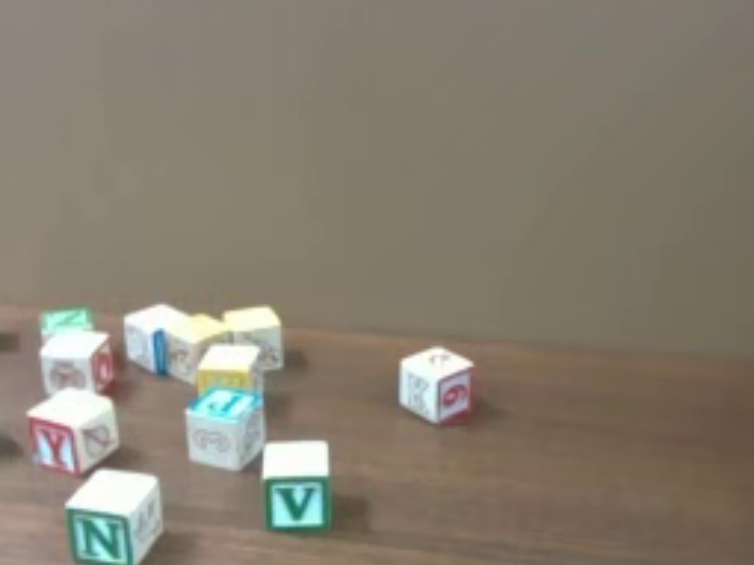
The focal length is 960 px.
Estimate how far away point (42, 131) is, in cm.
63.0
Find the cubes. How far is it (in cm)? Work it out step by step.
Pixel: (116, 522)
Edges: (69, 520), (164, 520)
Span in pixels = 164 - 69 = 95 px
True span ≈ 3.9 cm
Distance = focal length × true span / span in pixels = 960 × 3.9 / 95 = 39.4 cm
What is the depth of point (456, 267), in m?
0.63
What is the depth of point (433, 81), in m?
0.58
